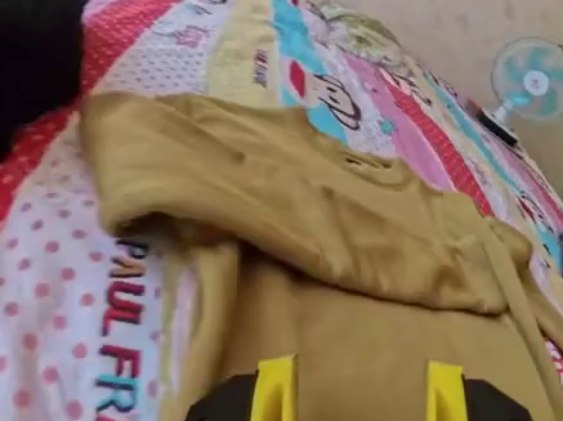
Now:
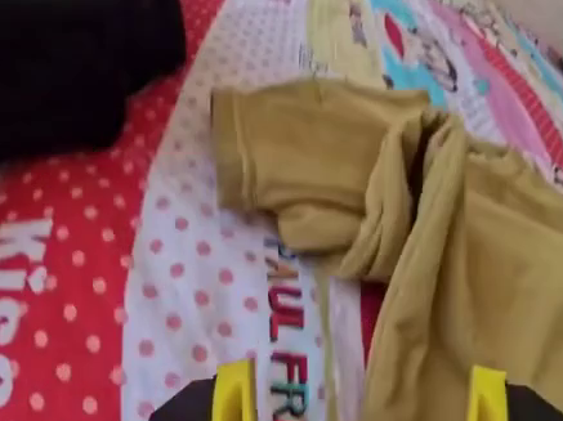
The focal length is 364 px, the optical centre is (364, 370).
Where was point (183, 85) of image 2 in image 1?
[74, 113]
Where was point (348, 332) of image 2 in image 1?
[189, 329]
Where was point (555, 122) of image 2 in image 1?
[466, 161]
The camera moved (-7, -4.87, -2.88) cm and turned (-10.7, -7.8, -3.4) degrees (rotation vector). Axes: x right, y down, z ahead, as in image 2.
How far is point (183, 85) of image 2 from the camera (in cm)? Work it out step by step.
Match in image 1: (74, 113)
Lens distortion: too large to triangulate
Depth by eye ~ 25.4 cm
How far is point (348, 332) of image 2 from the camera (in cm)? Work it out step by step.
Match in image 1: (189, 329)
Lens distortion: too large to triangulate
Depth by eye ~ 25.5 cm
